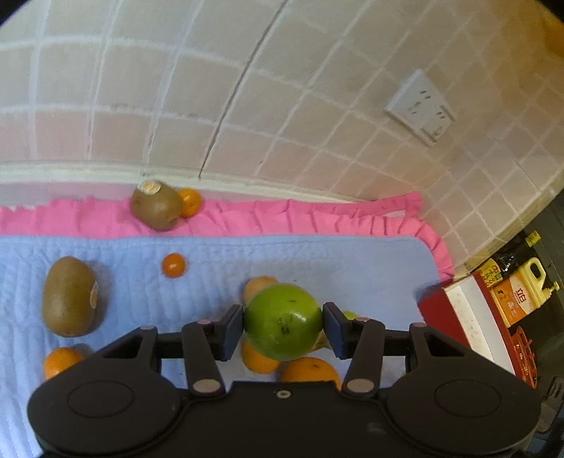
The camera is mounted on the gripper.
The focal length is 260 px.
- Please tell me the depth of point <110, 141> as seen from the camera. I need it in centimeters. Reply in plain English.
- The distance from the camera to point <110, 141> is 23.3 cm.
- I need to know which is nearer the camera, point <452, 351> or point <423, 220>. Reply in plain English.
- From the camera's viewpoint, the closer of point <452, 351> and point <423, 220> is point <452, 351>.
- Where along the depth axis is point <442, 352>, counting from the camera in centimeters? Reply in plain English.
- Point <442, 352> has a depth from the camera of 7.4 cm.
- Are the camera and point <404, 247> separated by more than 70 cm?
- nope
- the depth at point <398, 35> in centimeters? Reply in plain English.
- The camera's distance to point <398, 35> comes out to 22.2 cm.
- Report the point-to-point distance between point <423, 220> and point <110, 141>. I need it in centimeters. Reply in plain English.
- The direct distance between point <423, 220> and point <110, 141> works out to 65.6 cm.
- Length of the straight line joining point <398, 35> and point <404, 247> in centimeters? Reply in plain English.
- Going straight from point <398, 35> to point <404, 247> covers 42.7 cm.
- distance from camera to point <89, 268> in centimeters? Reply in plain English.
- The camera depth at point <89, 268> is 18.0 cm.
